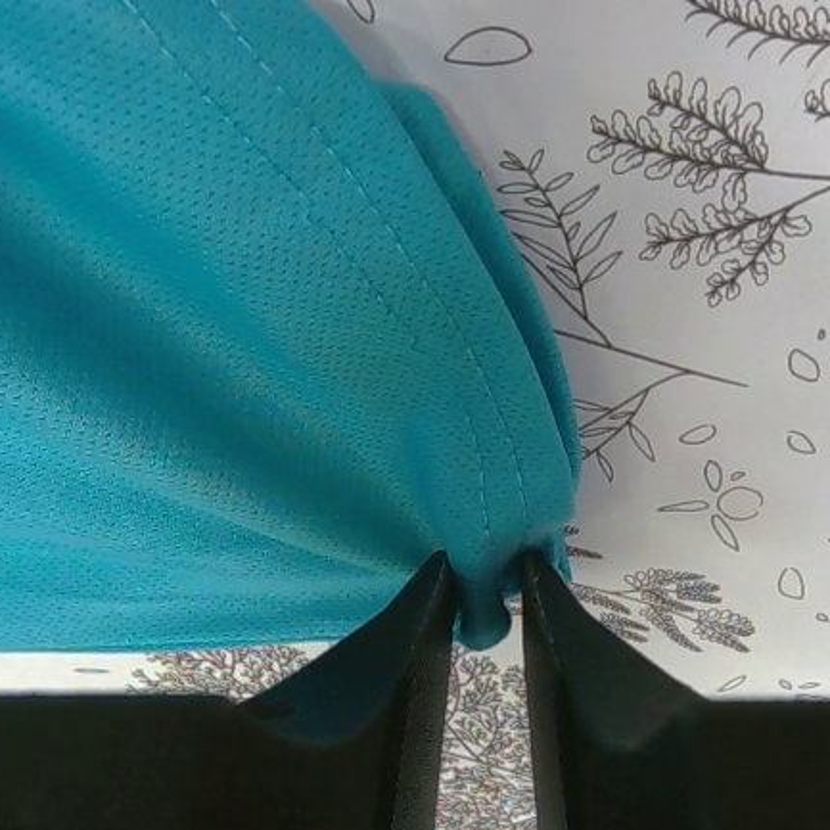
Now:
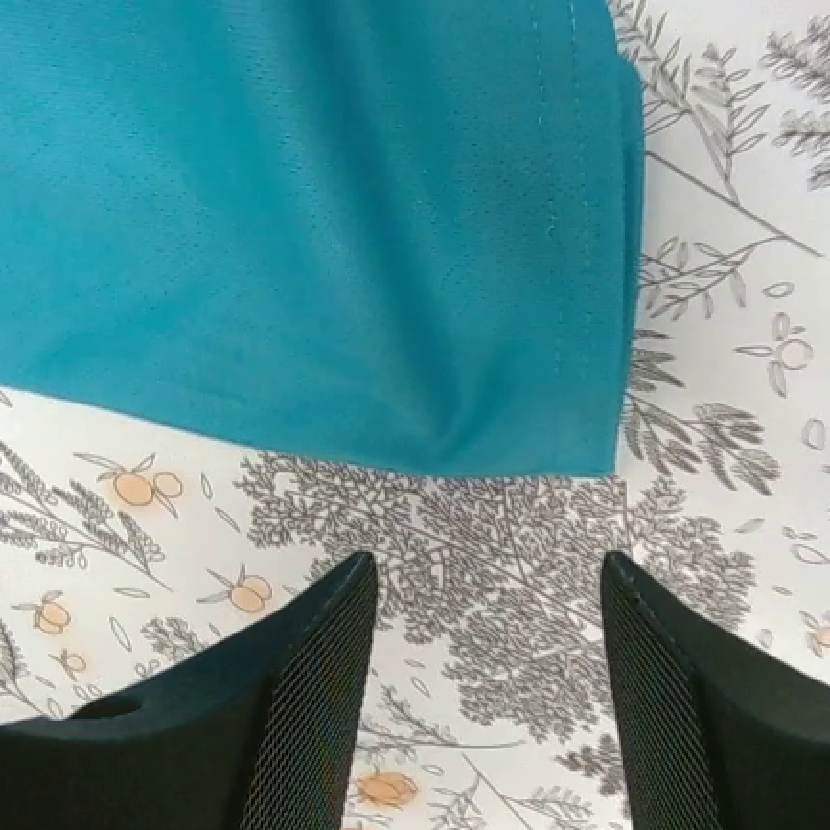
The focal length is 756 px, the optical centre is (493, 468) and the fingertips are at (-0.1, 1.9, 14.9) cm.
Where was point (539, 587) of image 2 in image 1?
[496, 763]
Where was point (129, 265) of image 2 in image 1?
out of view
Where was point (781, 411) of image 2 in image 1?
[738, 565]
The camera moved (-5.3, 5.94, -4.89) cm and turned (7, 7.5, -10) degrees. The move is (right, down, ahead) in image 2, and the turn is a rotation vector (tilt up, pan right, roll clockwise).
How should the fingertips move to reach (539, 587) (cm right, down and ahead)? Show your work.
Same point in image 1: (496, 763)
Lens distortion: small
Without the rotation = (496, 763) rotated by (-7, -7.5, 10) degrees = (330, 866)
Disparity in y = 866 - 587 = 279 px
Pixels from centre = 866 - 468 = 398 px
Depth = (focal length × move down - pixels from centre × move ahead) / disparity = (756 × 5.94 - 398 × (-4.89)) / 279 = (4490.64 - (-1946.22)) / 279 = 6436.86 / 279 = 23.1 cm
Right of the camera = (x - centre x) × depth / focal length = (539 - 493) × 23.1 / 756 = 1.4 cm
Down from the camera = (y - centre y) × depth / focal length = (587 - 468) × 23.1 / 756 = 3.6 cm
From the fingertips = (right, down, depth) - fingertips = (1.4, 3.6, 23.1) - (-0.1, 1.9, 14.9) = (1.5, 1.7, 8.2) cm
Between the fingers? no
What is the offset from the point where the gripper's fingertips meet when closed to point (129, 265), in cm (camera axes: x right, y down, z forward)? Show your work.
Same point in image 1: out of view, so can't triangulate
Estimated depth ≈ 18.9 cm
Right of the camera = (x - centre x) × depth / focal length = (129 - 493) × 18.9 / 756 = -9.1 cm
Down from the camera = (y - centre y) × depth / focal length = (265 - 468) × 18.9 / 756 = -5.1 cm
From the fingertips = (right, down, depth) - fingertips = (-9.1, -5.1, 18.9) - (-0.1, 1.9, 14.9) = (-9.0, -7.0, 4.0) cm
Between the fingers? no
